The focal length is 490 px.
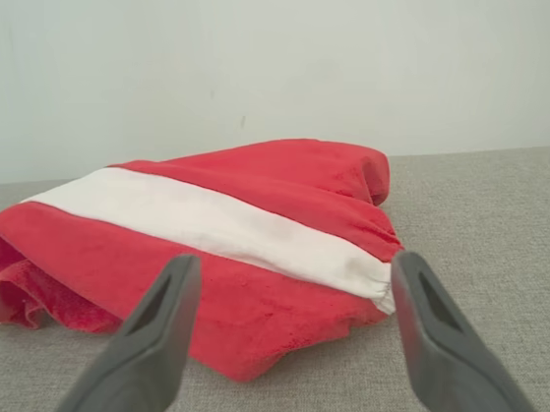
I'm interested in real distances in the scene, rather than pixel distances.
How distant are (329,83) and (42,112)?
1.298 feet

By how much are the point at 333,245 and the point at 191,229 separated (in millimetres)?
67

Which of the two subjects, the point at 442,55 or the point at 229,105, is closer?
the point at 442,55

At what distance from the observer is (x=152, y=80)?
0.658 meters

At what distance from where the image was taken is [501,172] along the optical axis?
0.398 metres

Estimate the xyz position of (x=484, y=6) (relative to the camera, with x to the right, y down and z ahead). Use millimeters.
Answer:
(243, -230, 559)

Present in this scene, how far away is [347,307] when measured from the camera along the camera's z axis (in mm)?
204

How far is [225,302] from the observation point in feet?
0.685

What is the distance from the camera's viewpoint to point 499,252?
0.936ft

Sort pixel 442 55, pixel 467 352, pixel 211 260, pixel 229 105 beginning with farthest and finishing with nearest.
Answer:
pixel 229 105 → pixel 442 55 → pixel 211 260 → pixel 467 352

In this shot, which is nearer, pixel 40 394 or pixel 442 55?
pixel 40 394

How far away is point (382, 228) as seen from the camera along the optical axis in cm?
22.8

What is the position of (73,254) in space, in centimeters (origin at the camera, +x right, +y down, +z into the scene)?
(-9.5, 2.3, 23.5)

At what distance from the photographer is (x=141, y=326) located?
9.3 cm

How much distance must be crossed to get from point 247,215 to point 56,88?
1.812 ft

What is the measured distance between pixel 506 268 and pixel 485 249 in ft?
0.076

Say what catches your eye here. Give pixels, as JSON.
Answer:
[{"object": "garment", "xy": [209, 253]}]

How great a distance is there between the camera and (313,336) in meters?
0.201
